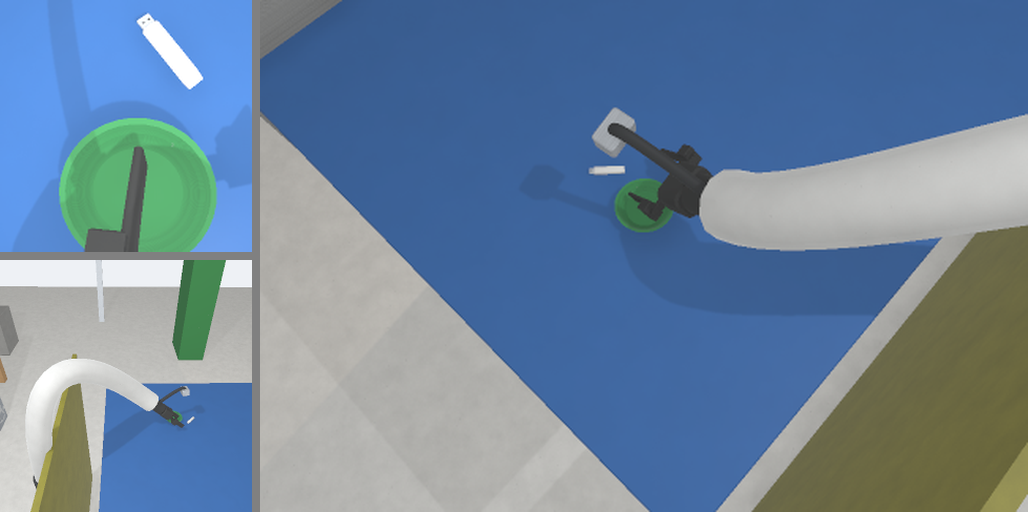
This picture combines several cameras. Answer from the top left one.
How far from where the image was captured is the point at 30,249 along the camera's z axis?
142 millimetres

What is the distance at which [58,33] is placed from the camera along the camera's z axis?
14.5 centimetres

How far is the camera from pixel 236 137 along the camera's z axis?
0.457ft

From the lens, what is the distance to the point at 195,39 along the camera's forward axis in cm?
14.2

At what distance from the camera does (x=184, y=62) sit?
0.439 feet

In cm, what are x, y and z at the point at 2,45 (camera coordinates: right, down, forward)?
(-7.5, -4.5, 14.6)

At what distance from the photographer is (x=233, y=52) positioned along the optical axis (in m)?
0.141

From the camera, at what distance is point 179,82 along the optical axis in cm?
14.1

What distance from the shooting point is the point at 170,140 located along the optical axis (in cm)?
13.0

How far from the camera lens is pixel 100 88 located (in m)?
0.143
